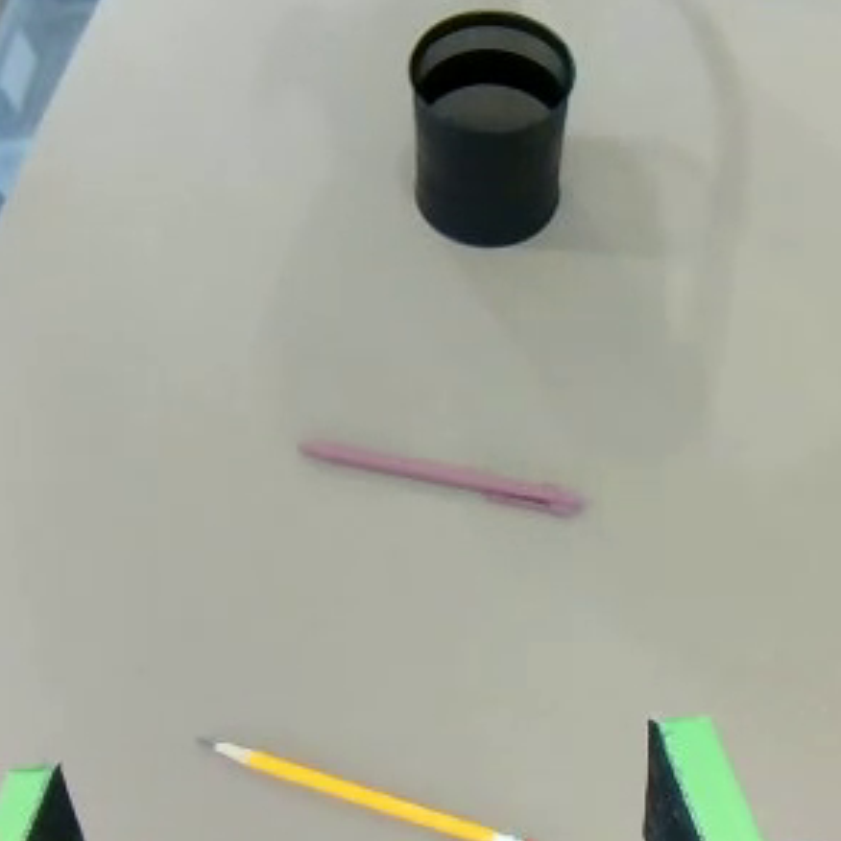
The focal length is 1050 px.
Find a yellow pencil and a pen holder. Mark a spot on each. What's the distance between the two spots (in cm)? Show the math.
Yellow pencil: at (249, 758), depth ≈ 46.8 cm
Pen holder: at (493, 76), depth ≈ 52.1 cm
Difference across the image ≈ 36.2 cm
Depth difference = 52.1 - 46.8 = 5.3 cm
Straight-line distance = √(difference across the image² + depth difference²) = √(36.2² + 5.3²) = 36.6 cm
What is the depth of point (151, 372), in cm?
55.2
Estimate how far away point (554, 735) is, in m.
0.464
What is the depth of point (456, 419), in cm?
52.7
